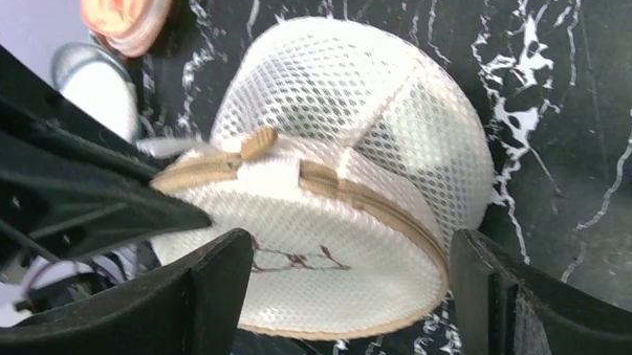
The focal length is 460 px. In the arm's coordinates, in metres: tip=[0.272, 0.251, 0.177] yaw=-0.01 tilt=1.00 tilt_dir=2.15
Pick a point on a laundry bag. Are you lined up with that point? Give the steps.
Laundry bag: at (342, 164)
Where the gripper would land if it went straight down: (529, 192)
Error right in the image ≈ -0.031 m
Error up in the image ≈ 0.021 m
Image right, in the arm's axes = (cos(yaw), sin(yaw)) = (cos(-0.01), sin(-0.01)) = (1.000, -0.010)
Image up, in the arm's axes = (-sin(yaw), cos(yaw)) = (0.010, 1.000)
Move = error right · image right + error up · image up = -0.031 · (1.000, -0.010) + 0.021 · (0.010, 1.000) = (-0.031, 0.021) m
Target = tip + move = (0.272, 0.251) + (-0.031, 0.021) = (0.241, 0.272) m
Distance to move = √((-0.031)² + 0.021²) = 0.037 m
Lined up (within 0.02 m)? 0.037 ≥ 0.02, so no
